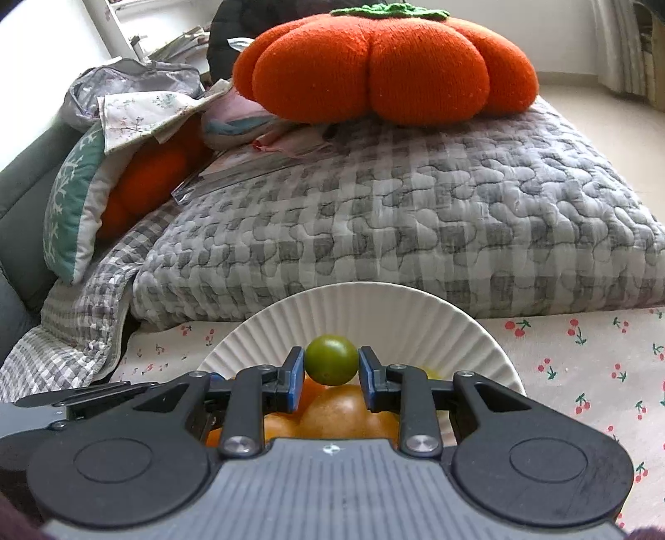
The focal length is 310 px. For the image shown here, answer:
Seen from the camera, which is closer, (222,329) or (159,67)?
(222,329)

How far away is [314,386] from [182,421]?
11.1cm

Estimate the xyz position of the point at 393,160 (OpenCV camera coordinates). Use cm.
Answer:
(5.3, -10.2, 24.1)

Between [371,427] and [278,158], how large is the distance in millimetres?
306

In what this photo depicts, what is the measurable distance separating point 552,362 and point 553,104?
175.3 centimetres

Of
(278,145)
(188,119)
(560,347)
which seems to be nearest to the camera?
(560,347)

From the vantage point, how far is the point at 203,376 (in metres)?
0.087

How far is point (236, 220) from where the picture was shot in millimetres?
274

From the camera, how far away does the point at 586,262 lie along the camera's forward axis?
0.145m

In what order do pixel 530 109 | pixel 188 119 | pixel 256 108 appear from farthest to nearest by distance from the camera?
pixel 188 119 > pixel 256 108 > pixel 530 109

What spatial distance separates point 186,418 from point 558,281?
0.675ft

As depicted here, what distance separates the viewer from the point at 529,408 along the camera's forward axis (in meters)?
0.063

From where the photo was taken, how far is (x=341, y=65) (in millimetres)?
212

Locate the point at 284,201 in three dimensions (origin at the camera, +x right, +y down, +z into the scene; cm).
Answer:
(-4.1, -7.2, 26.7)

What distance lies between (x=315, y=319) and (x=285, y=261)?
6.0cm

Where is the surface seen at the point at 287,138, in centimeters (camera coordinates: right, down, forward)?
(-5.5, -18.6, 36.7)

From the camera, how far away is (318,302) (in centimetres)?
20.2

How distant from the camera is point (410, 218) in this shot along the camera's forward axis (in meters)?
0.199

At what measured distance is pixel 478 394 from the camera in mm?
74

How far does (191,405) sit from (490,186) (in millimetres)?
207

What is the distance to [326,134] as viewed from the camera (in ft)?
1.088

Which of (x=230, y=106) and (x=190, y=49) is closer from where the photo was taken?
(x=230, y=106)

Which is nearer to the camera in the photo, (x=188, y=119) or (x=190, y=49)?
(x=188, y=119)
